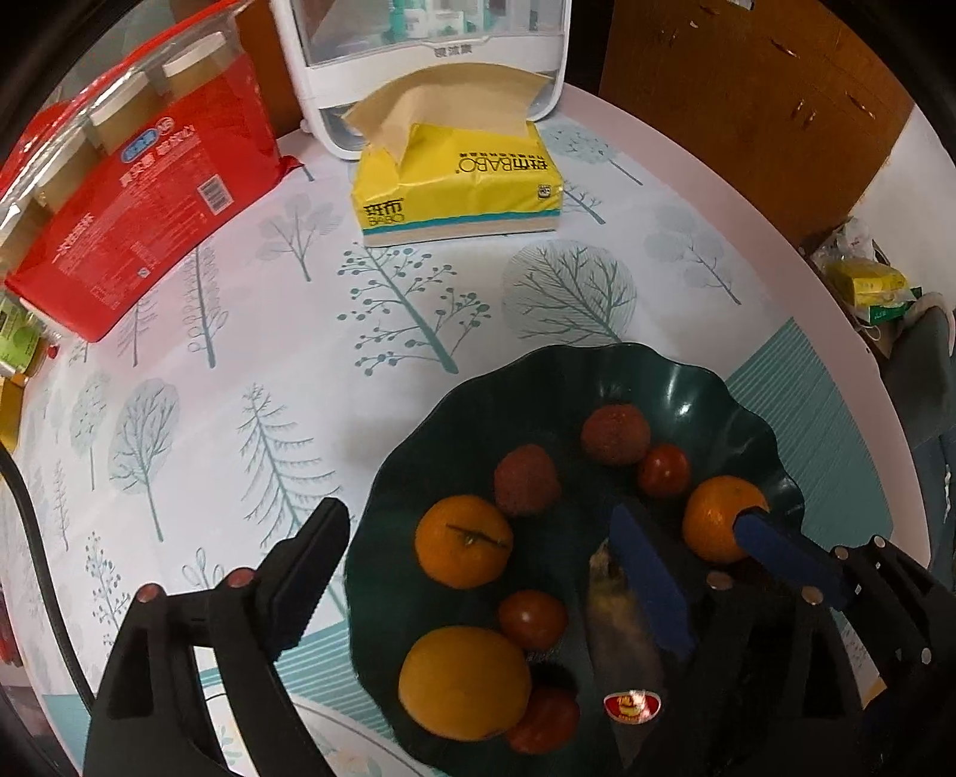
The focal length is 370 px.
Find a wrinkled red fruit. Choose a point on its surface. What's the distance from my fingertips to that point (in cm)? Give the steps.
Where the fingertips would meet: at (475, 500), depth ≈ 13.1 cm
Wrinkled red fruit: at (526, 476), depth ≈ 14.8 cm
Ahead = object depth - fingertip depth = 14.8 - 13.1 = 1.7 cm
Right of the fingertips ≈ 2.1 cm
Down from the fingertips ≈ -0.6 cm
Distance = sqrt(ahead^2 + right^2 + down^2) = sqrt(1.7^2 + 2.1^2 + (-0.6)^2) = 2.8 cm
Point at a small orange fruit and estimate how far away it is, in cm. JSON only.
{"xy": [463, 538], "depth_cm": 13.2}
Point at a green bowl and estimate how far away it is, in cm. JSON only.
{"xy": [539, 400], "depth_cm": 17.3}
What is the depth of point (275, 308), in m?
0.219
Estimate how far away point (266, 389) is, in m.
0.197
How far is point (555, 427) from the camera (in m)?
0.175
